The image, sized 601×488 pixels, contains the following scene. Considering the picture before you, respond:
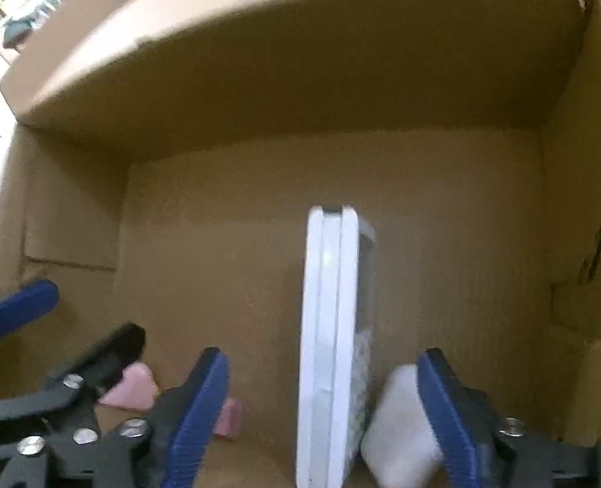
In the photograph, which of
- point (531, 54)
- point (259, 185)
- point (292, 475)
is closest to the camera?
point (531, 54)

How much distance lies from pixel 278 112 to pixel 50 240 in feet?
0.520

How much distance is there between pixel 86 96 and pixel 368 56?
0.131 meters

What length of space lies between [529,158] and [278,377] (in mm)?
170

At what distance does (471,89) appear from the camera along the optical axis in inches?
5.10

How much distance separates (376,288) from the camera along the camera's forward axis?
173 mm

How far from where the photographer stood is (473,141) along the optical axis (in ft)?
0.537

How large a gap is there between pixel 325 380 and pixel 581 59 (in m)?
0.150

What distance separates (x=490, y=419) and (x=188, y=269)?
0.187 metres

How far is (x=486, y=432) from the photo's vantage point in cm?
7.0

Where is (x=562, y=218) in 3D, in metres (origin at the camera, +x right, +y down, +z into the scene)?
(0.106, -0.012, 0.123)

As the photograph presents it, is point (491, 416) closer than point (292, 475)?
Yes

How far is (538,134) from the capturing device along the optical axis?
0.490 feet

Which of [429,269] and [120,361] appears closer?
[120,361]

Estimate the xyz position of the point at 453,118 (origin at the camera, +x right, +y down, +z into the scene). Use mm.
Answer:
(71, -60, 158)

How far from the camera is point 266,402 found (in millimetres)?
186

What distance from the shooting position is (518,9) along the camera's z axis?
7.8 centimetres

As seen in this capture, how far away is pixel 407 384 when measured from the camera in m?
0.143

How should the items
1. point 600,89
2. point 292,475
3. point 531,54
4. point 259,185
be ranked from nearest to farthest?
point 600,89 → point 531,54 → point 292,475 → point 259,185

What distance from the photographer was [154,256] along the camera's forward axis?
0.233 meters

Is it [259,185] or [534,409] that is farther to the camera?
[259,185]

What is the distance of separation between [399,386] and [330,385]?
3.4 cm

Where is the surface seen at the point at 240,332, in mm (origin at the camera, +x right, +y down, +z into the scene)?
(-34, 49, 199)
